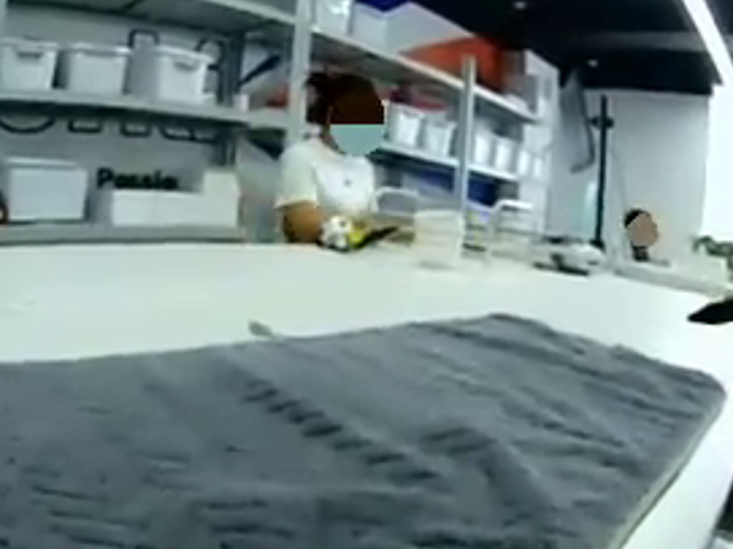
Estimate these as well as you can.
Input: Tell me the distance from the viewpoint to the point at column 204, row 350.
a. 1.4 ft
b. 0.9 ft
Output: a
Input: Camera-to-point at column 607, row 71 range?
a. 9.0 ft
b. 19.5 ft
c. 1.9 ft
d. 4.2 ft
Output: b
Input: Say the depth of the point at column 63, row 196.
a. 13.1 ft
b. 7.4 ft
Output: b
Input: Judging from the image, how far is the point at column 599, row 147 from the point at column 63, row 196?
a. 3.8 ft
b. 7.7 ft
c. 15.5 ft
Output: b
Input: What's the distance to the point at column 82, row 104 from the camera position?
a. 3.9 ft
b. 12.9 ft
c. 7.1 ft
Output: c
